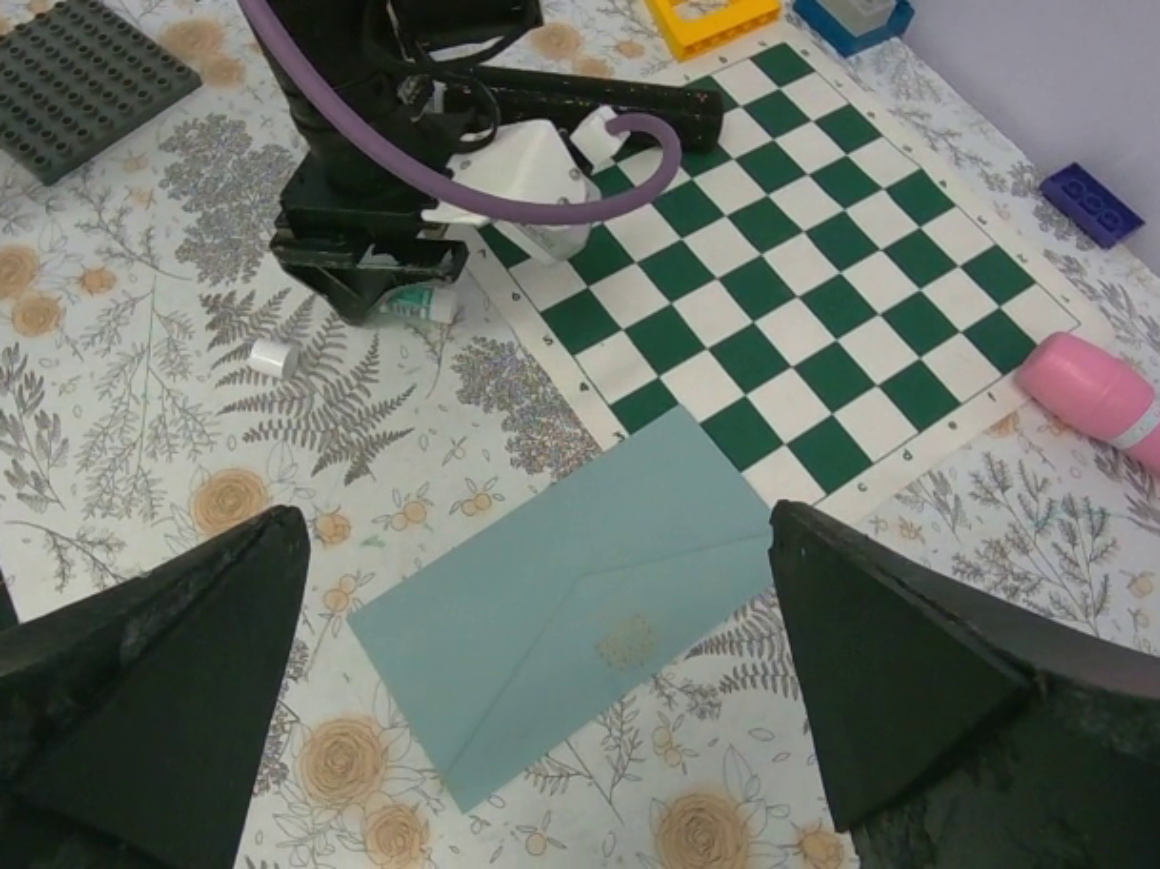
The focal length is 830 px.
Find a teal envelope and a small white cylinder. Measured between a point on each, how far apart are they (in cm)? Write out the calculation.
Teal envelope: pixel (553, 612), depth: about 42.2 cm
Small white cylinder: pixel (273, 359), depth: about 45.8 cm
Difference across the image: about 20.4 cm
Depth difference = 45.8 - 42.2 = 3.6 cm
Total distance = sqrt(difference across the image^2 + depth difference^2) = sqrt(20.4^2 + 3.6^2) = 20.7 cm
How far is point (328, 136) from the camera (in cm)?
36.3
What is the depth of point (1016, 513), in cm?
46.2
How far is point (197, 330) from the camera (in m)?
0.484
